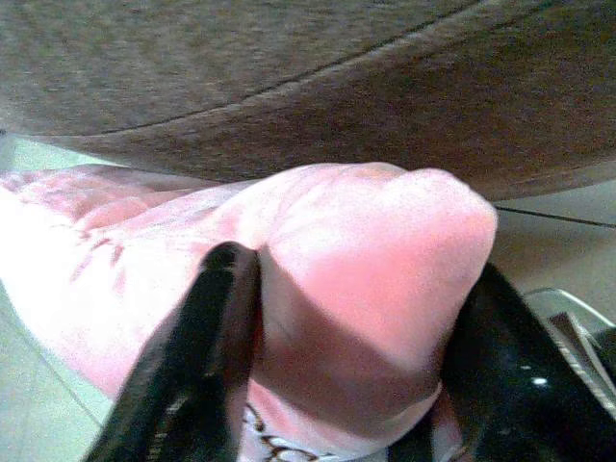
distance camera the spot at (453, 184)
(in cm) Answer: Around 6.9 centimeters.
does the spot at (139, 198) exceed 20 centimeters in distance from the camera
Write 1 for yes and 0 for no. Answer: 0
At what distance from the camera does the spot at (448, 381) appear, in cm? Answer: It's about 7.1 centimeters away.
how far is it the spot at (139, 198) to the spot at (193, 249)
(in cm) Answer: Approximately 7.2 centimeters.
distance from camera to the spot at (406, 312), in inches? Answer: About 2.8 inches.
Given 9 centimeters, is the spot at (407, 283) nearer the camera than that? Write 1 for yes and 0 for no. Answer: 1
